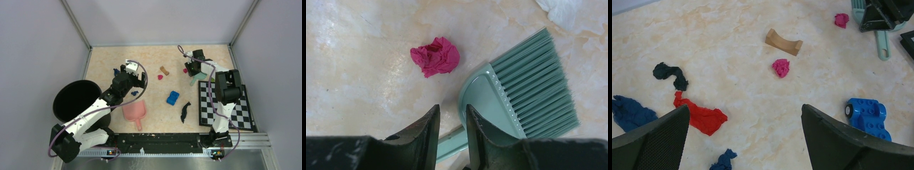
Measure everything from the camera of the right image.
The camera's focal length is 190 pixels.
Does the small wrinkly paper scraps at pixel (702, 117) lie left or right of the jaws?
Answer:
left
how much do we shift the wrist sideways to center the fingers on the blocky toy at pixel (867, 117)
A rough figure will do. Write numbers in words.
Answer:
right twenty-one centimetres
how far do I still have to push forward to be even with the blocky toy at pixel (867, 117)
A rough figure will do. Write numbers in words.
Answer:
nine centimetres
